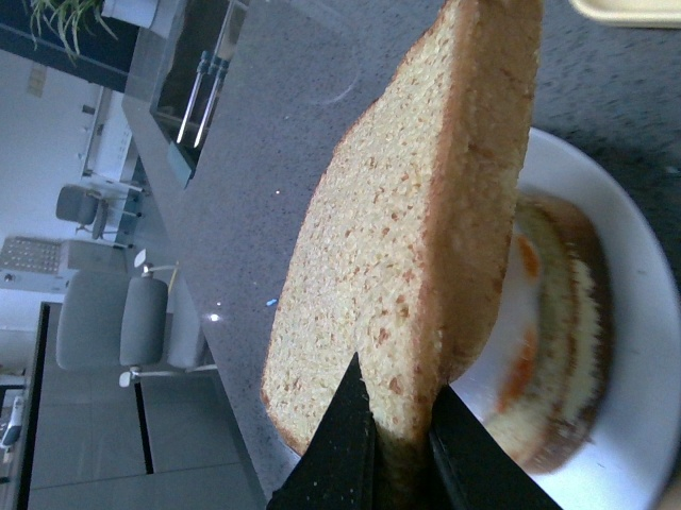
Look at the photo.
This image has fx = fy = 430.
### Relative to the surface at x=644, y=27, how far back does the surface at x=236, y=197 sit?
36.0 centimetres

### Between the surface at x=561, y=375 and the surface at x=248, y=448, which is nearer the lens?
the surface at x=561, y=375

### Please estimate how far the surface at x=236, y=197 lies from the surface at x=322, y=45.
21.1 centimetres

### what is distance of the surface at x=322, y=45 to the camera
41.3 centimetres

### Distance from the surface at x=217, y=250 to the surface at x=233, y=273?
7.8 centimetres

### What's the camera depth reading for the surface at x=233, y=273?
49.1 centimetres

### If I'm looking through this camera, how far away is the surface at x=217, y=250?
55.4 centimetres

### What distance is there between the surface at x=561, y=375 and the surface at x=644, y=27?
14.9 centimetres

